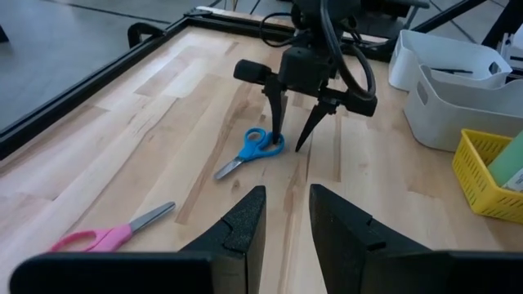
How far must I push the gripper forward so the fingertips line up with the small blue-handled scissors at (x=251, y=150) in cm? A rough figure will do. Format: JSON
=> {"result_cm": 24}
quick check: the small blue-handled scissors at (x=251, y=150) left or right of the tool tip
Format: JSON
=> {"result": "left"}
